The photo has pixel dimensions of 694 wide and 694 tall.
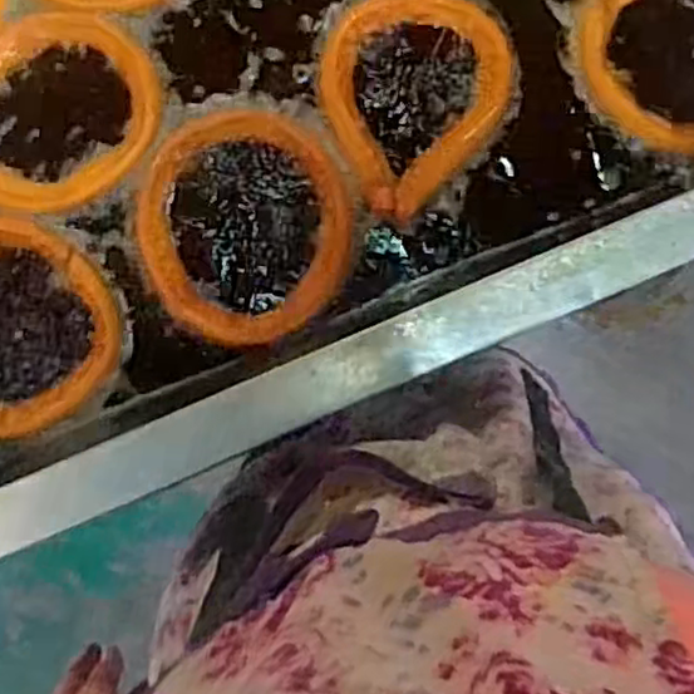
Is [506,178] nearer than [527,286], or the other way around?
[527,286]

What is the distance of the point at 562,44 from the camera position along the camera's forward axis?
0.620m

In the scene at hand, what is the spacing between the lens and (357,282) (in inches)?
24.96

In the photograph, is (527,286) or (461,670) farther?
(527,286)

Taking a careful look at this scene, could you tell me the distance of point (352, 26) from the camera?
0.610 metres

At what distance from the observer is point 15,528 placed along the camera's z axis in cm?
59.5

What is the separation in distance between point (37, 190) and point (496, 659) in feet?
1.677

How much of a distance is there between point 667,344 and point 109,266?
838 millimetres

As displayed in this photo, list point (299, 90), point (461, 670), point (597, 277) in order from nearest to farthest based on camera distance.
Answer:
1. point (461, 670)
2. point (597, 277)
3. point (299, 90)

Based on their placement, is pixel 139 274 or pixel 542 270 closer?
pixel 542 270

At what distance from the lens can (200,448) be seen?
59.0 cm

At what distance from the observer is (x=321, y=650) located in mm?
258

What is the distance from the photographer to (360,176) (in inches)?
24.66

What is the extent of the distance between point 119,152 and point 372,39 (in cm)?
21.5

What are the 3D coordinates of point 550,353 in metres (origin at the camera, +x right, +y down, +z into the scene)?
(0.314, -0.004, 1.372)

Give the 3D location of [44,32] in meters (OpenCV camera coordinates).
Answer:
(-0.242, -0.251, 0.623)

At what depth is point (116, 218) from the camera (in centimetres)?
64.1

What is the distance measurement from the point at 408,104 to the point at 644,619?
1.416 ft

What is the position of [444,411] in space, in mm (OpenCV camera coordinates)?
(72, 41, 663)

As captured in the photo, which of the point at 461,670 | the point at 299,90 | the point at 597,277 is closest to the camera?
the point at 461,670

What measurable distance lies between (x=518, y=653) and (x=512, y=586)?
2.8 cm

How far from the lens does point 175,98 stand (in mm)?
628

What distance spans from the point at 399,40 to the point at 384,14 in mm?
23
